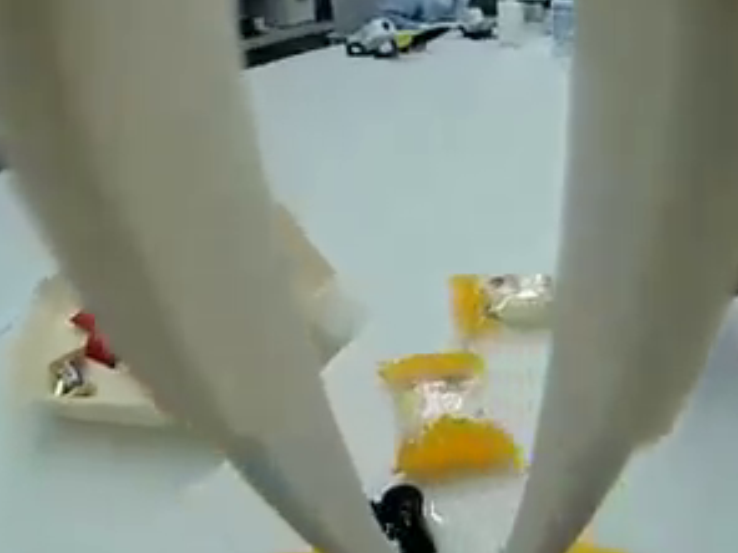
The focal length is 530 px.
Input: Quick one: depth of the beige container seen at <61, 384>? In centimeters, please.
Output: about 25.9 centimeters
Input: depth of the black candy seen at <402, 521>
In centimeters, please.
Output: about 17.7 centimeters
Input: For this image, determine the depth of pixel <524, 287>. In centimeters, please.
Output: about 28.3 centimeters
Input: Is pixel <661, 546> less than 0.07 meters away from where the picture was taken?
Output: no
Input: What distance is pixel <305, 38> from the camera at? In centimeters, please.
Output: about 269.4 centimeters
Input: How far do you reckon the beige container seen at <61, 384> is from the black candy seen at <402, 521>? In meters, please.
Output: about 0.207 meters
